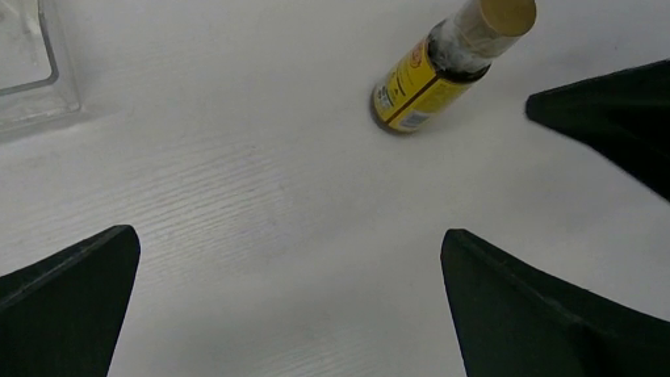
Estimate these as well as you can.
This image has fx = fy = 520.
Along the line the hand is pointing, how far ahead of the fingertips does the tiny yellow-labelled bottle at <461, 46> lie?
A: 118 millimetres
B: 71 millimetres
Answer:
A
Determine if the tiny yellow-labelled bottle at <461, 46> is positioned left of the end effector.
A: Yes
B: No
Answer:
B
